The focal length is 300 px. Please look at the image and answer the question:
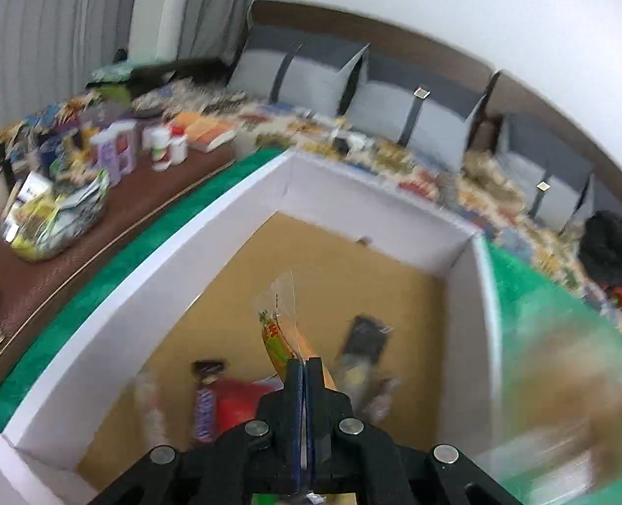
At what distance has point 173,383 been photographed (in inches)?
8.99

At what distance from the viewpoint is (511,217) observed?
1.061m

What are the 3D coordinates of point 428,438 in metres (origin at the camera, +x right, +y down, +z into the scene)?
(0.119, 0.181, 0.243)

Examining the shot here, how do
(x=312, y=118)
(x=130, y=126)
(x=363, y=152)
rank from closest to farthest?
(x=130, y=126) → (x=363, y=152) → (x=312, y=118)

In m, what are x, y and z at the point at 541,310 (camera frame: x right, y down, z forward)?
(0.479, 0.101, 0.485)

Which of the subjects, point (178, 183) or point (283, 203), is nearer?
point (283, 203)

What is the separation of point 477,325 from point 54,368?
0.370 metres

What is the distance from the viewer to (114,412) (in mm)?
190

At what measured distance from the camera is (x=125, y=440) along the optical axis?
0.177 meters

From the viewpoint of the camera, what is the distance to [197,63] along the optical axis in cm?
125.0

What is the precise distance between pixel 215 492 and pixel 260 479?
0.045 feet

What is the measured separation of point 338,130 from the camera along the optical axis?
1147mm

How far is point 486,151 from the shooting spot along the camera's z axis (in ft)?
4.104

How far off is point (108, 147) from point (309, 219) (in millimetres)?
468

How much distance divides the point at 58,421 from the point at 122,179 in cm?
61.6

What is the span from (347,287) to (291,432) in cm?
31.6

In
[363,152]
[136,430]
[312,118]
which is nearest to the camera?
[136,430]

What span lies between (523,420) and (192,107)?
1.303 metres

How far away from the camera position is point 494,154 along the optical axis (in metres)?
1.221

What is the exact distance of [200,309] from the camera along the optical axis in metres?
0.295

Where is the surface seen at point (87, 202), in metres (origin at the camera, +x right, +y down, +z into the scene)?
(-0.393, -0.102, 0.426)

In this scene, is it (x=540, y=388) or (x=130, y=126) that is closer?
(x=540, y=388)

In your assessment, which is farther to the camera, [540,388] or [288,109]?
[288,109]
